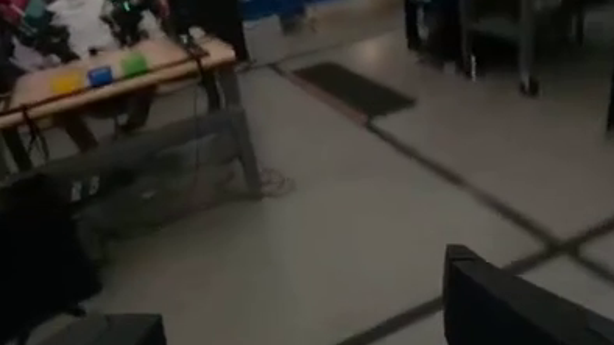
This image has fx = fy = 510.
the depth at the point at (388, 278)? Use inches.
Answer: 85.3 in
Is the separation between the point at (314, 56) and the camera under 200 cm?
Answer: no
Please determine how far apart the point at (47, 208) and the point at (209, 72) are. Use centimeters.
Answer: 96.9 cm
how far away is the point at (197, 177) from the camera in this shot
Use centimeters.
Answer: 323.8 cm
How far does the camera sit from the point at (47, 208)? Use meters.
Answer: 2.037 m
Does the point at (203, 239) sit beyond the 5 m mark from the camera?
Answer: no
